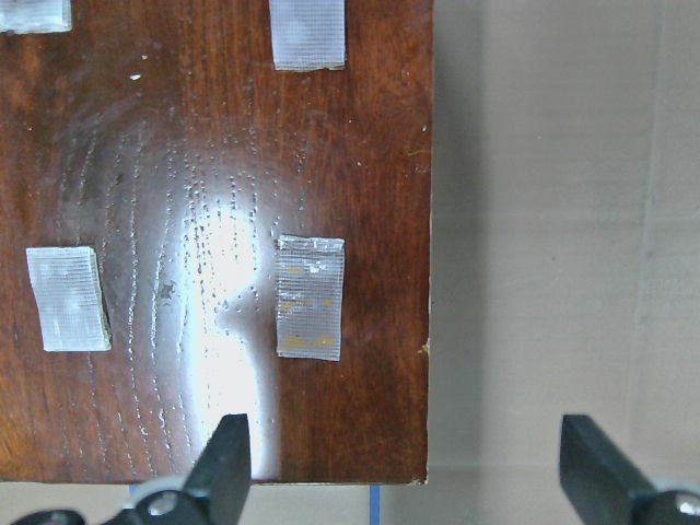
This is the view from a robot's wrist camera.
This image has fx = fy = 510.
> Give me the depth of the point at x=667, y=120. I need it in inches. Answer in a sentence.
Seen from the camera, the point at x=667, y=120 lies at a depth of 16.5 inches.
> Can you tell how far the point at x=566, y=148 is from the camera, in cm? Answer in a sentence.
Measured from the camera, the point at x=566, y=148 is 42.4 centimeters away.
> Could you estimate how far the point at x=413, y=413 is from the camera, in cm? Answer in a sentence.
The range from the camera to the point at x=413, y=413 is 25.1 centimeters.
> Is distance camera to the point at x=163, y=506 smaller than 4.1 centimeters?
No
